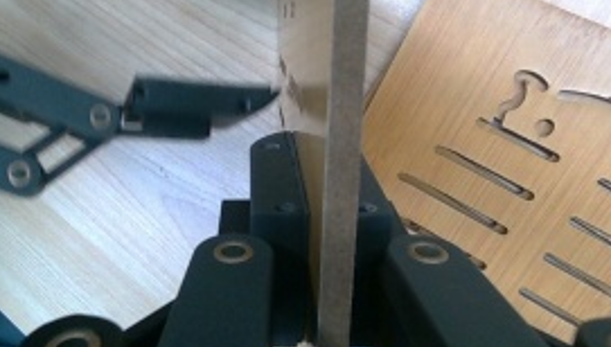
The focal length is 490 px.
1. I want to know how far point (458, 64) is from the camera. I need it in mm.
172 millimeters.
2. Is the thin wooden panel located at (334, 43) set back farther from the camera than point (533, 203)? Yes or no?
No.
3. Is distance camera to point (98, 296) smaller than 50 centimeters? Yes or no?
Yes.
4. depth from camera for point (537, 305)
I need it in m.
0.181 meters.
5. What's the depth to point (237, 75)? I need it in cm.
20.4 centimeters.
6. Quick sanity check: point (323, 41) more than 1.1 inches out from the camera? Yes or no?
Yes.
